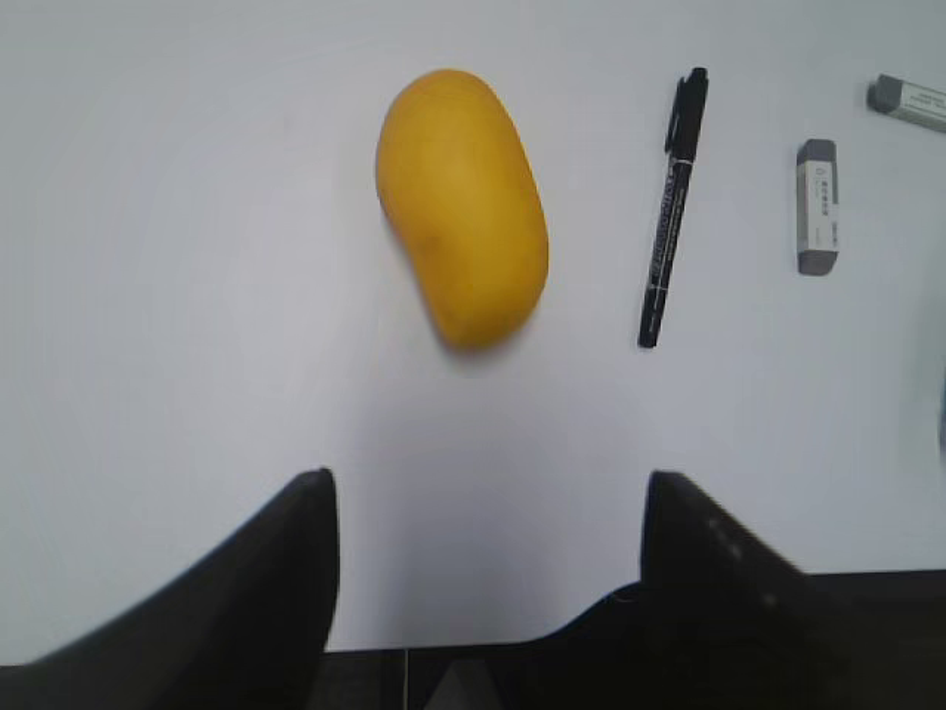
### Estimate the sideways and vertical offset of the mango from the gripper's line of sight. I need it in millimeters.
Left by 10 mm, up by 23 mm

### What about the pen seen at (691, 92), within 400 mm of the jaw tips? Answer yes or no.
Yes

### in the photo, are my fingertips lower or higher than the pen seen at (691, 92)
Lower

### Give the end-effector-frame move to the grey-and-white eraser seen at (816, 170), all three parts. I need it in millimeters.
Right by 161 mm, up by 20 mm, forward by 260 mm

